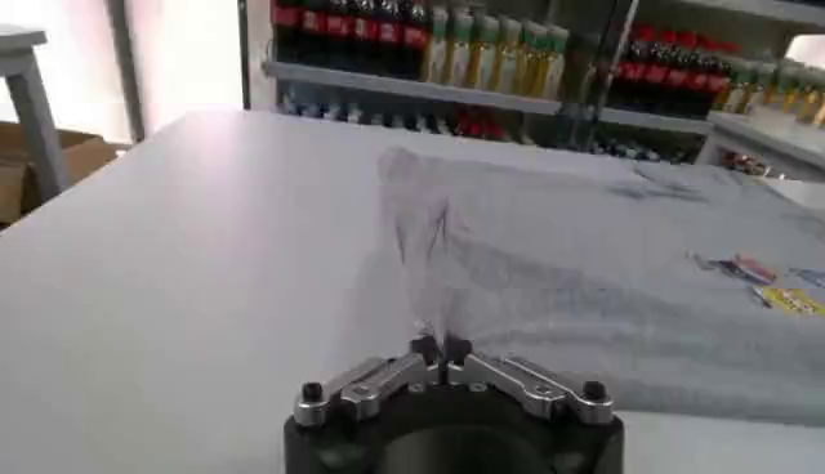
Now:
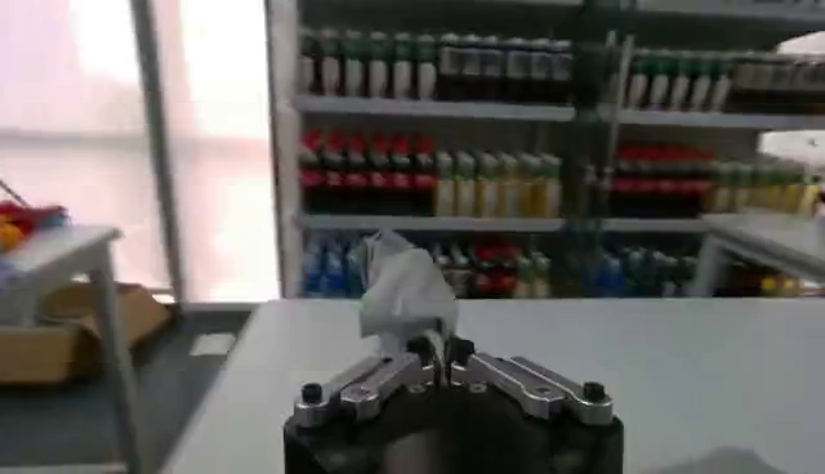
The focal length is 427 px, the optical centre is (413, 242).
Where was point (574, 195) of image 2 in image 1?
[576, 77]
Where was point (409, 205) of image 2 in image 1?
[393, 63]
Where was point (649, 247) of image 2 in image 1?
[644, 147]
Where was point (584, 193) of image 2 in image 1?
[587, 77]
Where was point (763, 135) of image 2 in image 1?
[794, 37]
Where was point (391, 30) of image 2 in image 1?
out of view
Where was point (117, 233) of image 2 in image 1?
[44, 38]
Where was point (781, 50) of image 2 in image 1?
out of view
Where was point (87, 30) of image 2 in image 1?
out of view
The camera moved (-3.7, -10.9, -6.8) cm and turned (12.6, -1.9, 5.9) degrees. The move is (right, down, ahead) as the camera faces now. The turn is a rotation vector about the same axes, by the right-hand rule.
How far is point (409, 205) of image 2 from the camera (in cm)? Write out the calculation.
In image 1: (393, 63)
Lens distortion: small
Corrected for the turn = (393, 63) rotated by (-12.6, 1.9, -5.9) degrees = (396, 168)
Parallax in y = 168 - 205 = -37 px
Pixels from centre = 168 - 242 = -74 px
Depth = (focal length * move down - pixels from centre * move ahead) / parallax = (427 * (-10.9) - (-74) * (-6.8)) / (-37) = (-4654.3 - 503.2) / (-37) = -5157.5 / (-37) = 139.4 cm
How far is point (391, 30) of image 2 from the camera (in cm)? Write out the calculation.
In image 1: out of view, so can't triangulate
Depth by eye ~ 157.9 cm
